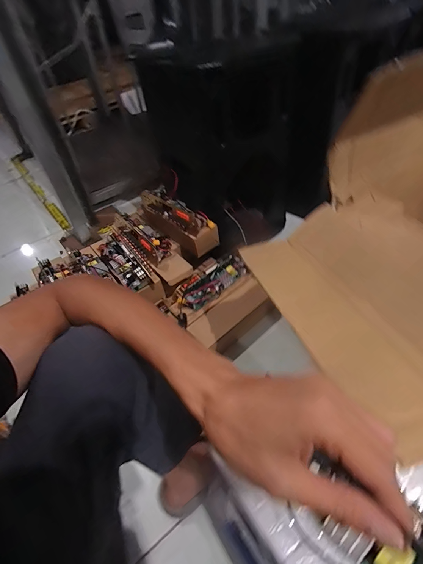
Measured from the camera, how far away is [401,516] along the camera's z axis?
14.6cm

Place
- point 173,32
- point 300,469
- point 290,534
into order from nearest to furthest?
point 300,469
point 290,534
point 173,32

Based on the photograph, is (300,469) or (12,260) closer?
(300,469)

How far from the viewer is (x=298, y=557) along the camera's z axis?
11.59 inches

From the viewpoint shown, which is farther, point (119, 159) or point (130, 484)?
point (119, 159)

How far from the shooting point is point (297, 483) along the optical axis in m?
0.159

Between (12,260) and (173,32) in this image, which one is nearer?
(173,32)

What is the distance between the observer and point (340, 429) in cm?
15.4

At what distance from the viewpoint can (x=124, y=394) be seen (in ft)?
0.879

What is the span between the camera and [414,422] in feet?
1.033

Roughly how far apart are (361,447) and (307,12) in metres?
1.188

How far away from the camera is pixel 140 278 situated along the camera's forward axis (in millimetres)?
804

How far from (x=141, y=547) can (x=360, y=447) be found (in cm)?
60.5

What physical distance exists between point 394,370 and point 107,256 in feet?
2.580

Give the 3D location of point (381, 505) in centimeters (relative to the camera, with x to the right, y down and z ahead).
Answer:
(8.5, 11.2, 14.9)

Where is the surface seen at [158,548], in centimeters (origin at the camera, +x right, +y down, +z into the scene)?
(-9.9, 49.4, 55.0)

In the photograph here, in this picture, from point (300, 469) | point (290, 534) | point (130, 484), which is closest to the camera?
point (300, 469)

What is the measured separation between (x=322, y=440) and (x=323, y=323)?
0.951 ft

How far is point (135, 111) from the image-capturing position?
6.611 ft

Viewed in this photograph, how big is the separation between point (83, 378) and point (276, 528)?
25.4cm

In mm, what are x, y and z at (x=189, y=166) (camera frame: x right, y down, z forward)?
(-64, -337, 864)

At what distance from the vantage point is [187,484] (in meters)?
0.569

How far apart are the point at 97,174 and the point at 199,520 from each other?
156.0 cm
